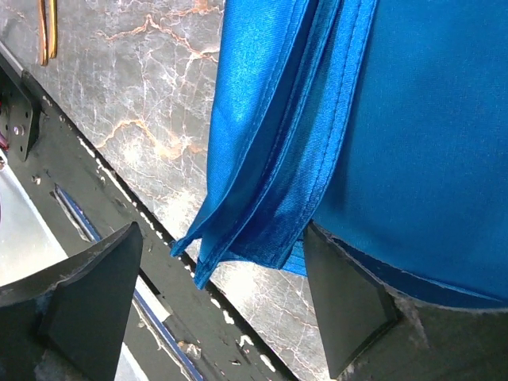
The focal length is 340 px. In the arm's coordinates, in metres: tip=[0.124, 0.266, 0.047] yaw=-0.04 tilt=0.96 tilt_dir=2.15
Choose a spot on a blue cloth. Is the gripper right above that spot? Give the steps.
Blue cloth: at (389, 138)
Spot straight below the gripper: (246, 222)
Error right in the image ~ 0.056 m
Error up in the image ~ 0.040 m
Image right, in the arm's axes = (cos(yaw), sin(yaw)) = (cos(-0.04), sin(-0.04)) = (0.999, -0.040)
Image up, in the arm's axes = (-sin(yaw), cos(yaw)) = (0.040, 0.999)
Move = error right * image right + error up * image up = 0.056 * (0.999, -0.040) + 0.040 * (0.040, 0.999) = (0.058, 0.038) m
Target = tip + move = (0.124, 0.266) + (0.058, 0.038) = (0.182, 0.304) m
Distance to move = sqrt(0.058**2 + 0.038**2) = 0.069 m
Lined up (within 0.02 m)? 0.069 >= 0.02, so no
